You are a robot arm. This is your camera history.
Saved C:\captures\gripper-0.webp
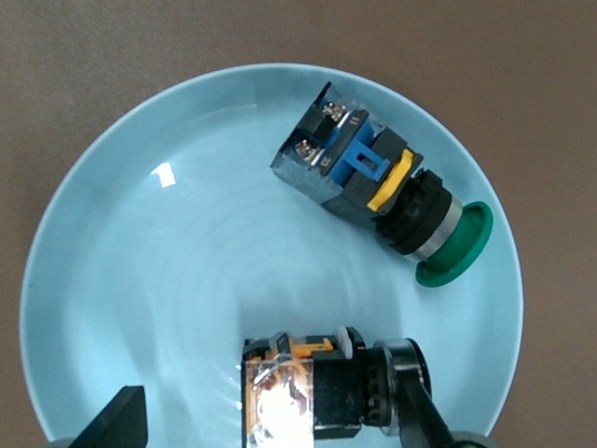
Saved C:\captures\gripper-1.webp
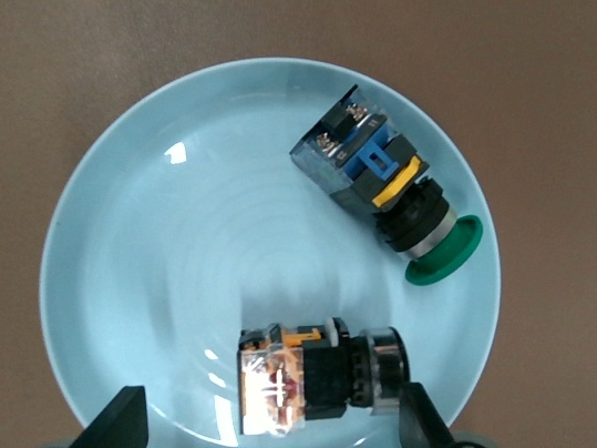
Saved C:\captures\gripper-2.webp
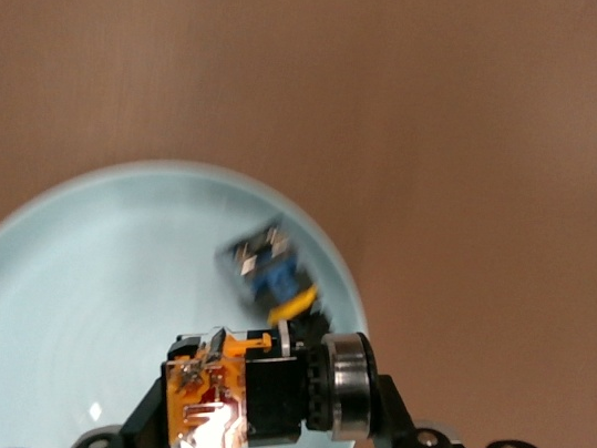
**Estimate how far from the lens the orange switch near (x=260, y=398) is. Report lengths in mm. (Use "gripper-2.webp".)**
Maybe 127 mm.

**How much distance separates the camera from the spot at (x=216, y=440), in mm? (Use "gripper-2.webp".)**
The depth is 122 mm.

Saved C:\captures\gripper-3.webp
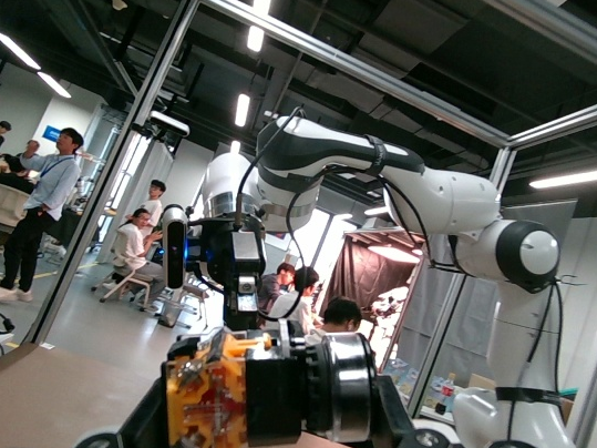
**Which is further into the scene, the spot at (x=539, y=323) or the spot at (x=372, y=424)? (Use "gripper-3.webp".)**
The spot at (x=539, y=323).

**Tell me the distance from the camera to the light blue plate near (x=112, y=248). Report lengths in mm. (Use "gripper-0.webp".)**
Close to 164 mm.

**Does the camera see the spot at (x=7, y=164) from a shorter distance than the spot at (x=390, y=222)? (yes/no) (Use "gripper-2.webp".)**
yes

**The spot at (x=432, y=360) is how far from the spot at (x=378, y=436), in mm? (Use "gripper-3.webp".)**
Approximately 1451 mm.

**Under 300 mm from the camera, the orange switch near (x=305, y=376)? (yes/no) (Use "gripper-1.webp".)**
yes

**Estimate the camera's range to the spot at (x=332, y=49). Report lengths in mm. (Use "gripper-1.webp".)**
192 mm.

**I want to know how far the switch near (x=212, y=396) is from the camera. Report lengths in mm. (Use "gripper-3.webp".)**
Somewhere near 122 mm.

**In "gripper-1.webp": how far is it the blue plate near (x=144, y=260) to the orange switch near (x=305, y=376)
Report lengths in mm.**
About 81 mm, straight-line.

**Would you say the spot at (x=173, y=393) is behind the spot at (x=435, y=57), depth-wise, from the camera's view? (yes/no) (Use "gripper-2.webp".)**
no

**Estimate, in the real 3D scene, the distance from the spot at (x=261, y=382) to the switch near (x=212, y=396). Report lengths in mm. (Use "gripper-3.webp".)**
I get 15 mm.

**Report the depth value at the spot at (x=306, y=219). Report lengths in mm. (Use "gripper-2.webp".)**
I'd estimate 229 mm.

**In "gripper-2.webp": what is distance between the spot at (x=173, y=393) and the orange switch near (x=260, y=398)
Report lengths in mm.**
Somewhere around 25 mm.

